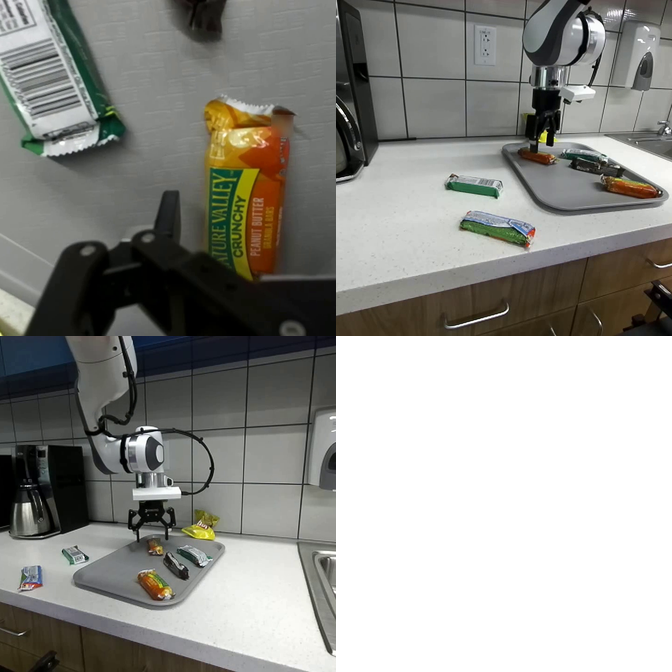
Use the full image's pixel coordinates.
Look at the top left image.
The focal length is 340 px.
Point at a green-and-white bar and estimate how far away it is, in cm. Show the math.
Position in the image: (40, 84)
Edge pixels: (2, 85), (88, 48)
Size in the image = sqrt((88 - 2)**2 + (85 - 48)**2) = 94 px
True size ~ 4.3 cm
Depth = focal length * true size / size in the image = 340 * 4.3 / 94 = 15.6 cm
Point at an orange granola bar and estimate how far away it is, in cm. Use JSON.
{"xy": [246, 186], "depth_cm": 17.1}
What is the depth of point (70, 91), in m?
0.16
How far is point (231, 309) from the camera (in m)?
0.07
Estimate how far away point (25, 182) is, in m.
0.20
